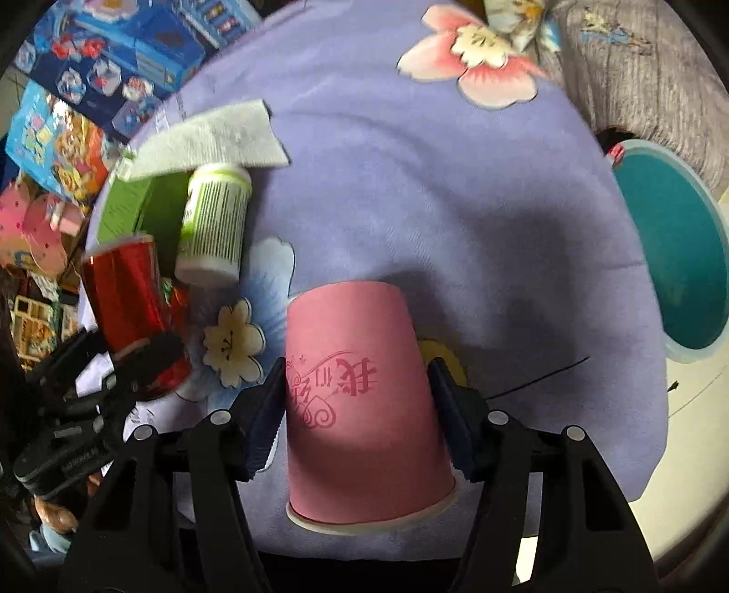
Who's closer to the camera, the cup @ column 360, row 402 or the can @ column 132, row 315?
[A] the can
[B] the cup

B

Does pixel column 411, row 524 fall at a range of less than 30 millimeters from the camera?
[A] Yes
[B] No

B

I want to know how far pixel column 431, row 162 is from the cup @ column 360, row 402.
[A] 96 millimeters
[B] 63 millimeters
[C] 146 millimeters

C

